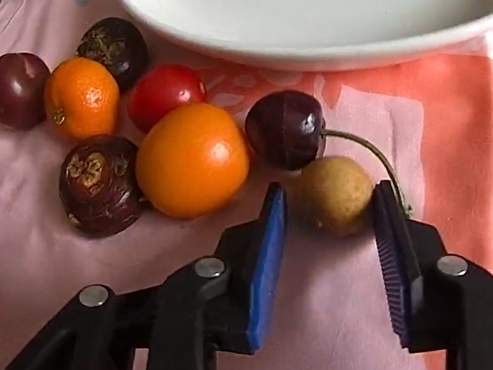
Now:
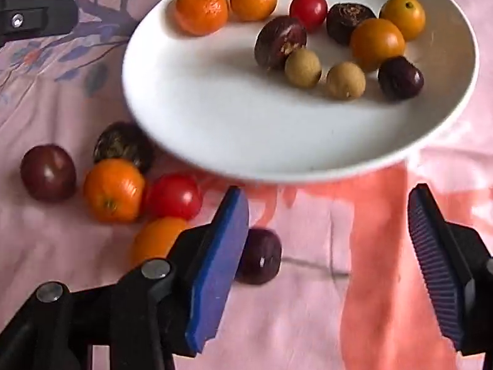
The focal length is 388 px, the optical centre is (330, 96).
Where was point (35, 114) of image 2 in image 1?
[21, 34]
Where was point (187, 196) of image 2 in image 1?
[184, 94]
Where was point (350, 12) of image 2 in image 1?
out of view
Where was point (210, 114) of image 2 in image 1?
[223, 1]
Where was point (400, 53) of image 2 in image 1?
out of view
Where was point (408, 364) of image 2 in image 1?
out of view
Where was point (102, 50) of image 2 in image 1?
out of view
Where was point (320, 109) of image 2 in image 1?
out of view
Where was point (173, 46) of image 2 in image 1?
out of view
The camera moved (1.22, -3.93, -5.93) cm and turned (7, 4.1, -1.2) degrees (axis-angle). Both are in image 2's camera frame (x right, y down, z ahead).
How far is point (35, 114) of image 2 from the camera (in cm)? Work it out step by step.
Match in image 1: (21, 34)
Lens distortion: too large to triangulate
Estimated depth ≈ 25.5 cm
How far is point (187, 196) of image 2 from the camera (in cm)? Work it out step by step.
Match in image 1: (184, 94)
Lens distortion: too large to triangulate
Estimated depth ≈ 19.2 cm
